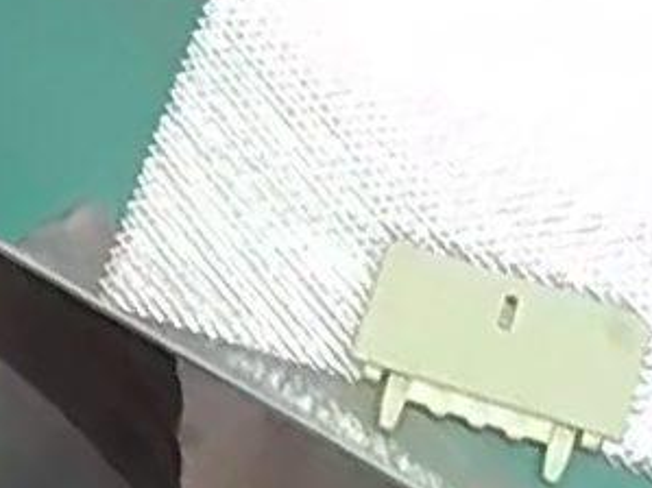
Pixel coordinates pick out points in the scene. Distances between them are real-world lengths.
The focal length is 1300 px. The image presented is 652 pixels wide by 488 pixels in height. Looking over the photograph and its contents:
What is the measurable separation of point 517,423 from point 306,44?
14.2 cm

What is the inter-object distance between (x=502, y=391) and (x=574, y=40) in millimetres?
122

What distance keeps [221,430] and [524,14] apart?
73.6 centimetres

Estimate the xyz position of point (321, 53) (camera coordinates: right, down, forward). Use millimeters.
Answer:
(-1, -64, 434)

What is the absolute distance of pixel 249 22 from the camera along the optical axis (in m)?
0.432

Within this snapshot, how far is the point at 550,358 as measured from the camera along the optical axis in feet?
1.322

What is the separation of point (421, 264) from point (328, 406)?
5.3cm

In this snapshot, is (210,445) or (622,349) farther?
(210,445)

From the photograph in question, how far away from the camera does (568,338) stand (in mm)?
405

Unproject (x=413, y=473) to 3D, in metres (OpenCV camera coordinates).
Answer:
(0.027, 0.071, 0.405)

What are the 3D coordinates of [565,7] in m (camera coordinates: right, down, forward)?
(0.082, -0.080, 0.440)

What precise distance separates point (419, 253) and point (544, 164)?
0.051 metres

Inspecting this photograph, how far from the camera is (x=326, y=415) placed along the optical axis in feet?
1.343

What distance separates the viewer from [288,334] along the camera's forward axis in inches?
16.34

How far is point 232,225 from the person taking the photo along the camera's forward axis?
1.386ft

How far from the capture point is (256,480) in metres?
1.106

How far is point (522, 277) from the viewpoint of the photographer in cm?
41.2

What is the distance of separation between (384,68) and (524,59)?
0.154 feet

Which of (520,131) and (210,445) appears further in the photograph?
(210,445)

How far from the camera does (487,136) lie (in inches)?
16.84
